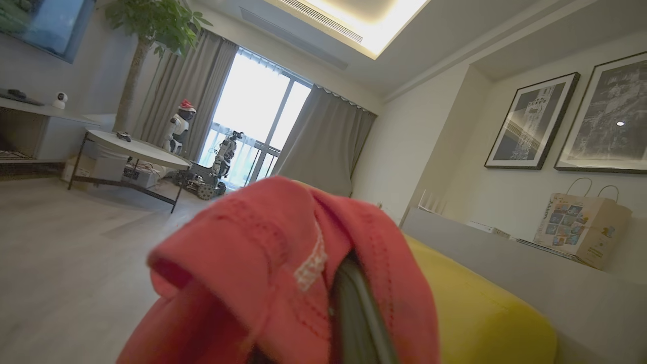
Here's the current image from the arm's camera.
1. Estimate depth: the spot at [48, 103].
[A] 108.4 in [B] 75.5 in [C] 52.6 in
B
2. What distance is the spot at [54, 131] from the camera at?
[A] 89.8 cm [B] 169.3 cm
B
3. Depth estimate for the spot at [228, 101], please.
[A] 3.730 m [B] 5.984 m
A
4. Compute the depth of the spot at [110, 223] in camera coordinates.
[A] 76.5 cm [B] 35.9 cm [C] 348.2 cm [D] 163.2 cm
D
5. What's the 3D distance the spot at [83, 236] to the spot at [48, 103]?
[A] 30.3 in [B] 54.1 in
B
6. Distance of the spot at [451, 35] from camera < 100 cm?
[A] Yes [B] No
B
